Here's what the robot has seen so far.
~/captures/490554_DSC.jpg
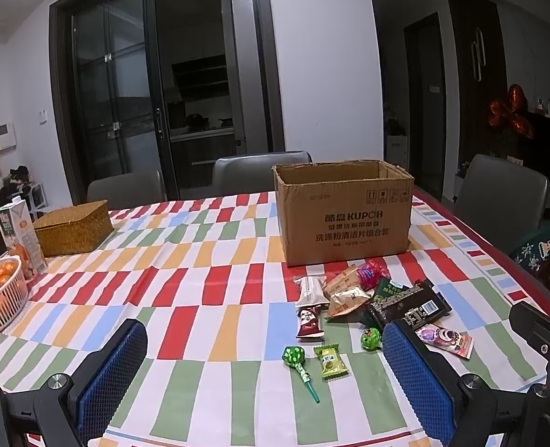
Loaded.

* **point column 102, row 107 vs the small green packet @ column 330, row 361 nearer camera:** The small green packet @ column 330, row 361.
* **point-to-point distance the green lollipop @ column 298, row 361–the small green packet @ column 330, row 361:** 35 millimeters.
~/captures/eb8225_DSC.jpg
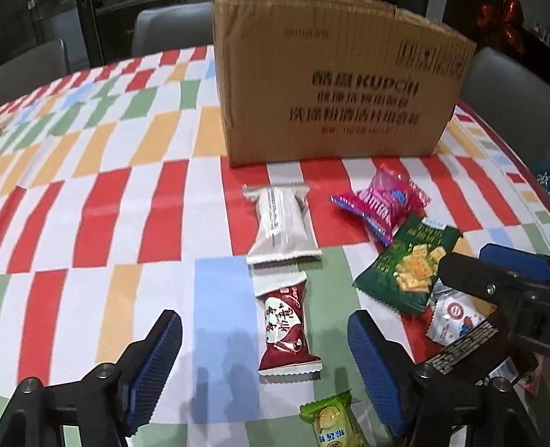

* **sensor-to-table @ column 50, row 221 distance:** 211 millimeters.
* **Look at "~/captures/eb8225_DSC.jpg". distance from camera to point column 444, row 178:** 272 millimeters.
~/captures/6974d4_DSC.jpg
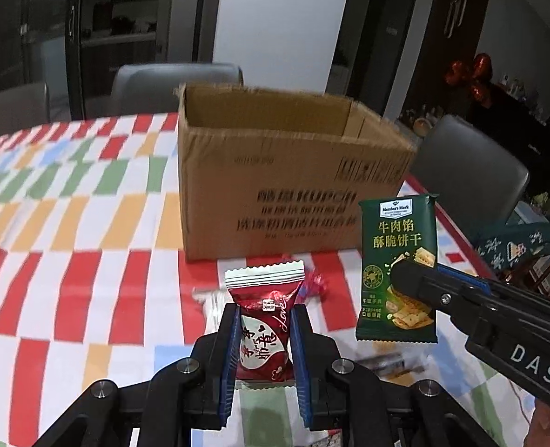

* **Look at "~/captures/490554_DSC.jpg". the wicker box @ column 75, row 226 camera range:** 593 millimeters.
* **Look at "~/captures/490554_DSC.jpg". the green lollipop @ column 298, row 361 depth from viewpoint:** 289 millimeters.
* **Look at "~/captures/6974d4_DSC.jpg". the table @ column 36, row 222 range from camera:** 291 millimeters.
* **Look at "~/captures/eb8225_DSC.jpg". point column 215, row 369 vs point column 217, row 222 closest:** Point column 215, row 369.
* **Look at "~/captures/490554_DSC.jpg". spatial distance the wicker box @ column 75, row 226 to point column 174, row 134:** 3382 millimeters.
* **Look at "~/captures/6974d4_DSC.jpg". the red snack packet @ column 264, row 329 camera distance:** 112 millimeters.
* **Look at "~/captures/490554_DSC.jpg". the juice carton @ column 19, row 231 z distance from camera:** 479 millimeters.
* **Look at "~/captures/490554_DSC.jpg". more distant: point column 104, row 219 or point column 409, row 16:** Point column 409, row 16.
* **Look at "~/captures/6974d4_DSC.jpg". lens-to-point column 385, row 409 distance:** 58 millimeters.
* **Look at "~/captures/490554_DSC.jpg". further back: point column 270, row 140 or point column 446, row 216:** Point column 270, row 140.
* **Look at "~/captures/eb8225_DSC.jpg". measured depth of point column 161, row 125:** 310 millimeters.
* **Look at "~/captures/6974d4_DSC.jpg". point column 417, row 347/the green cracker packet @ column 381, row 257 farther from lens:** Point column 417, row 347.
